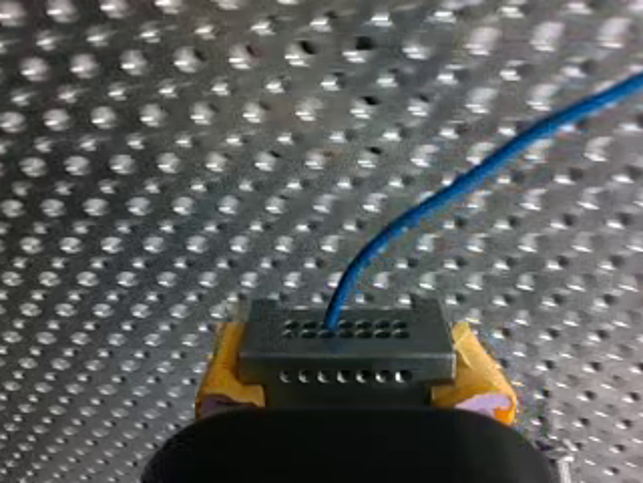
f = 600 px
Of the surface at (394, 190) and the surface at (376, 361), the one nearer the lens is the surface at (376, 361).
The camera is separated from the surface at (67, 359) by 0.327 meters.
The surface at (179, 151) is at a depth of 0.239 meters.
The surface at (73, 139) appears at a camera distance of 0.243 meters.
The camera is separated from the surface at (205, 91) by 0.222 meters.
The actual distance between the surface at (394, 190) and the surface at (376, 361) is close to 0.130 meters.
